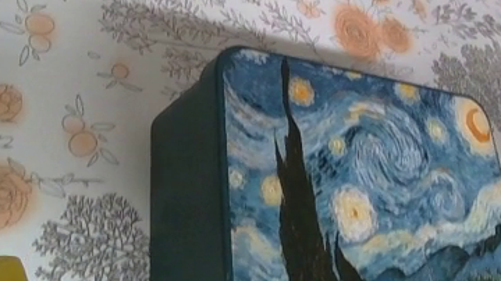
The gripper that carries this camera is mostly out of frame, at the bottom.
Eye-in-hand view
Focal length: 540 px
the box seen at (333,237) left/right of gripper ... right
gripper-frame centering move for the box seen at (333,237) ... right by 1.6 cm, down by 7.7 cm
